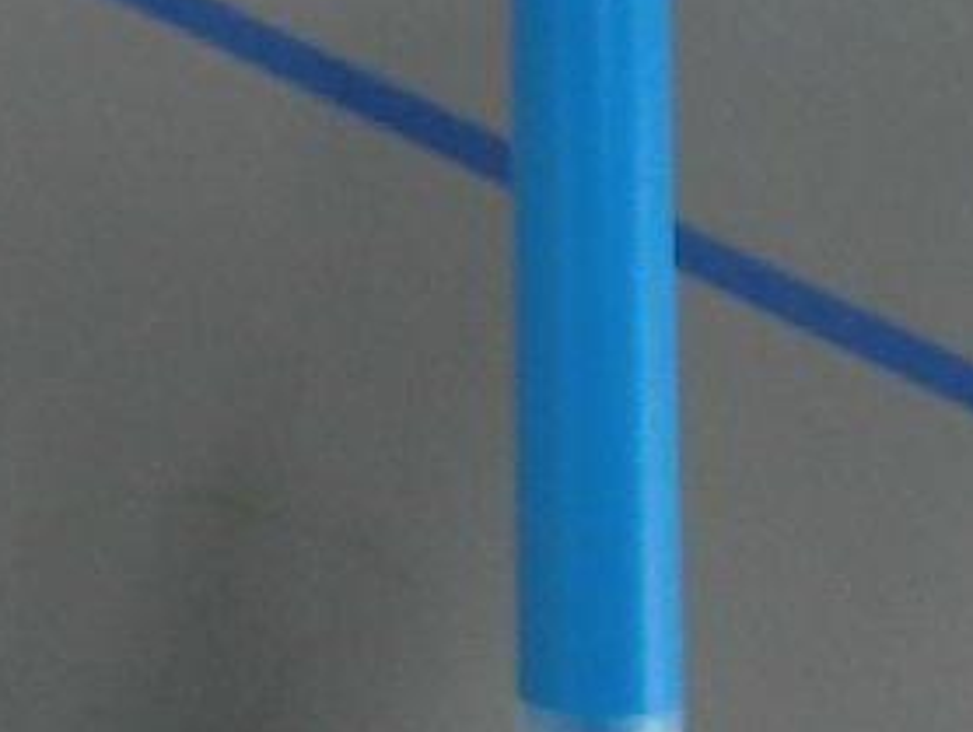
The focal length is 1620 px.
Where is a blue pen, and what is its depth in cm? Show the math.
Location: (593, 260)
Endpoints: (519, 335), (673, 333)
Size in the image = √((673 - 519)² + (335 - 333)²) = 154 px
True size ≈ 1.4 cm
Distance from the camera = focal length · true size / size in the image = 1620 · 1.4 / 154 = 14.7 cm
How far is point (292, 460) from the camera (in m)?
0.352
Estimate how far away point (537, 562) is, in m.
0.150
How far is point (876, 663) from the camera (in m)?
0.351
